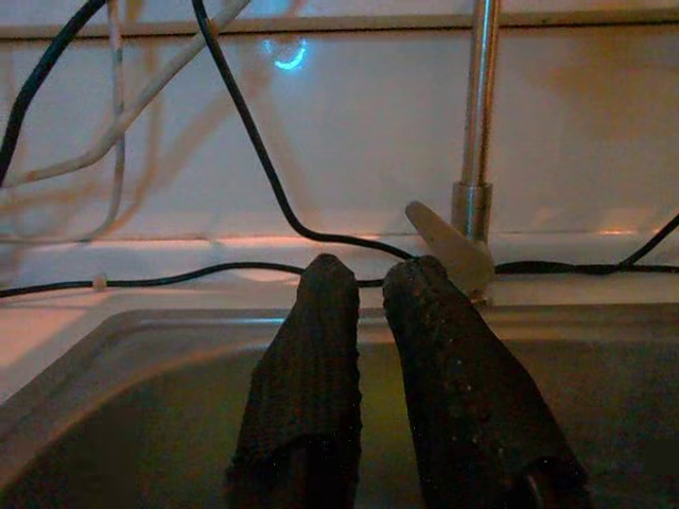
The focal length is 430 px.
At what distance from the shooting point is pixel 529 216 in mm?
368

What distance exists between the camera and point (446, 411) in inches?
2.42

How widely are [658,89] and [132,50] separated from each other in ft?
1.298

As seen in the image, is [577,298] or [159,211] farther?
[159,211]

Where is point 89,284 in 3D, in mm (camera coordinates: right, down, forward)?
(-206, 28, 347)

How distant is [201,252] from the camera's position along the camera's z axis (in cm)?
35.6

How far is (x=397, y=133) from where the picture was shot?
333mm

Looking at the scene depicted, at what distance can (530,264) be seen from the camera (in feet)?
1.137

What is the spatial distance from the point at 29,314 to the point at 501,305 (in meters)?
0.347

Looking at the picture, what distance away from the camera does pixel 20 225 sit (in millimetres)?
366

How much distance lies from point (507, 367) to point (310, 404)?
0.099 feet

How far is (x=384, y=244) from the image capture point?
1.106 ft

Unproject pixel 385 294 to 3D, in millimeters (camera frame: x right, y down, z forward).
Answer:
(11, 10, 100)

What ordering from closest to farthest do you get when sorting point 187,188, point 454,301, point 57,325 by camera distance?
point 454,301 < point 57,325 < point 187,188

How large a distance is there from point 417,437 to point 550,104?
0.331 m

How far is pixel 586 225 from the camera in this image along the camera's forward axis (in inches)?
14.48

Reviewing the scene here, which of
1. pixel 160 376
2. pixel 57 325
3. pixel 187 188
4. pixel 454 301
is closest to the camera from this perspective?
pixel 454 301

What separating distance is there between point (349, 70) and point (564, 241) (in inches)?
9.13

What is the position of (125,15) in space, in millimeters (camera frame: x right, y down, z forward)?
(-145, -160, 285)

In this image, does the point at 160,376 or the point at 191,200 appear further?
the point at 191,200

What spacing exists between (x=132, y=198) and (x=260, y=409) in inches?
13.73

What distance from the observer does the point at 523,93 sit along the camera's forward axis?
1.059ft
